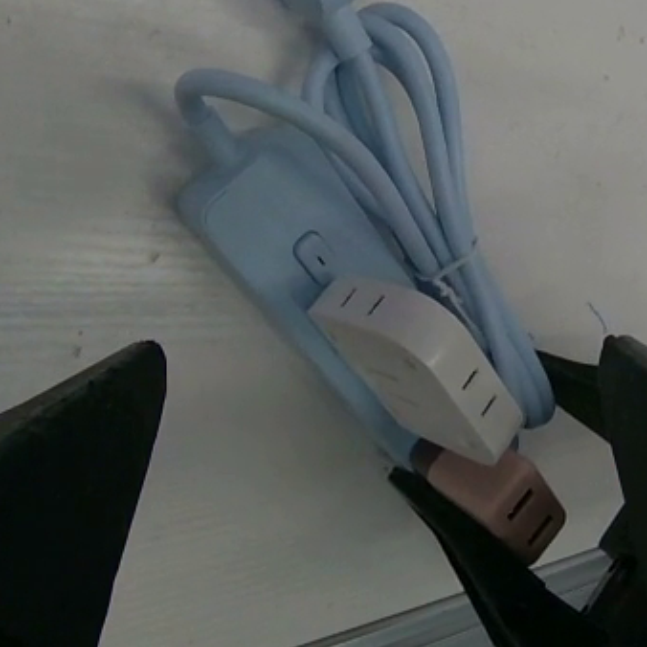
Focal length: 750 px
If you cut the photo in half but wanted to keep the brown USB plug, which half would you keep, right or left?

right

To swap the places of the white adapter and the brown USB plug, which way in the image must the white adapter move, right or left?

right

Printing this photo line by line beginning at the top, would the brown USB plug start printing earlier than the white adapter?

no

